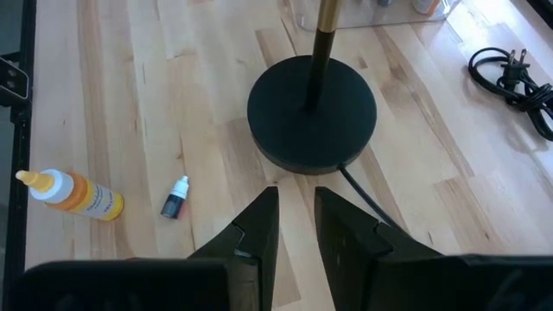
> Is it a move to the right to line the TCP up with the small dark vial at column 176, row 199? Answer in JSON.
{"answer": false}
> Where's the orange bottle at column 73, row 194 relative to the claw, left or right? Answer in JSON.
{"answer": "left"}
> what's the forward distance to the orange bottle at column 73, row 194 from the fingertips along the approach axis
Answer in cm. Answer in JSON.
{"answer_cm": 12.2}
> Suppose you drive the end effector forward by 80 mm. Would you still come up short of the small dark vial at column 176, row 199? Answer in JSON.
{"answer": true}
